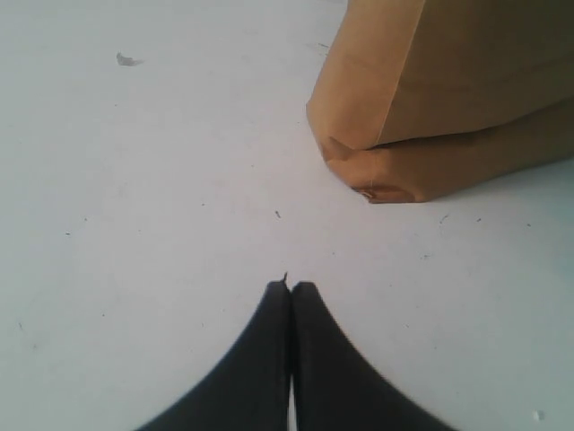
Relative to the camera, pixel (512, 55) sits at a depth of 27.2 centimeters.
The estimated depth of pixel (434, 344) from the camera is 25.6 centimeters.
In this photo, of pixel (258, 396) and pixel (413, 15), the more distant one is pixel (413, 15).
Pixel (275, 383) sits 7.2 centimeters from the camera.
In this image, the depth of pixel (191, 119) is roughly 41.1 centimeters.
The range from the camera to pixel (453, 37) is 25.3 centimeters.
